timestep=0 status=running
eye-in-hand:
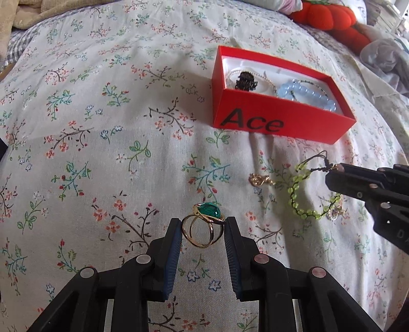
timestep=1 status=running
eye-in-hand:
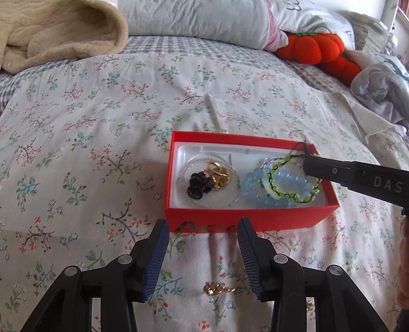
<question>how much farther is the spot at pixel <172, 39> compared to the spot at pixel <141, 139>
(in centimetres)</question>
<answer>27.3 cm</answer>
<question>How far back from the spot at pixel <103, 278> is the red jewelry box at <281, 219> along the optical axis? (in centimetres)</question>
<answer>11.1 cm</answer>
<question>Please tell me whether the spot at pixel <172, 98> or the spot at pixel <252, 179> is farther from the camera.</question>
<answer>the spot at pixel <172, 98></answer>
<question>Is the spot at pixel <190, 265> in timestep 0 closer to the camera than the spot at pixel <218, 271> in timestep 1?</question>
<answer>yes</answer>
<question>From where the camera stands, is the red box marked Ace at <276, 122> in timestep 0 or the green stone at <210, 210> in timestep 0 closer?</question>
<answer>the green stone</answer>
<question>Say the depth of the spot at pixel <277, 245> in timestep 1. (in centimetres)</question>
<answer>18.8 cm</answer>
